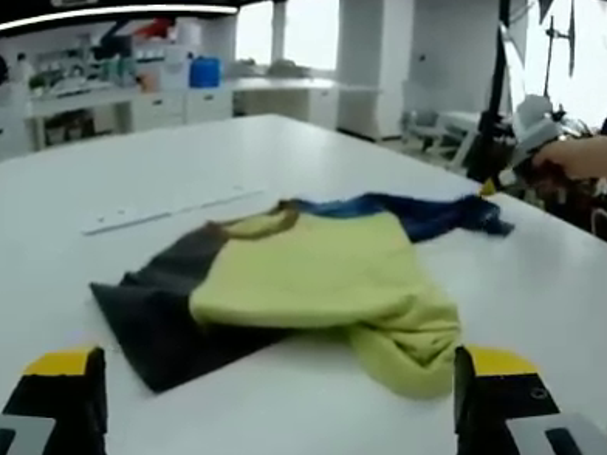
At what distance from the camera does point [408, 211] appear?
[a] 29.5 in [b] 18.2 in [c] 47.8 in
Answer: [b] 18.2 in
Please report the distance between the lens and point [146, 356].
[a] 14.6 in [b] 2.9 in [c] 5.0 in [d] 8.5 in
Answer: [d] 8.5 in
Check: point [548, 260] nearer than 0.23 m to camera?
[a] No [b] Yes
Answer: [a] No
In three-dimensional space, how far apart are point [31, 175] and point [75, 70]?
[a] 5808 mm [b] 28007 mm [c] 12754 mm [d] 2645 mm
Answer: [a] 5808 mm
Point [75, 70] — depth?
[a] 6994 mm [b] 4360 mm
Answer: [b] 4360 mm
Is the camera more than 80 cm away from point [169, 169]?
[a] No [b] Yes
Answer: [a] No
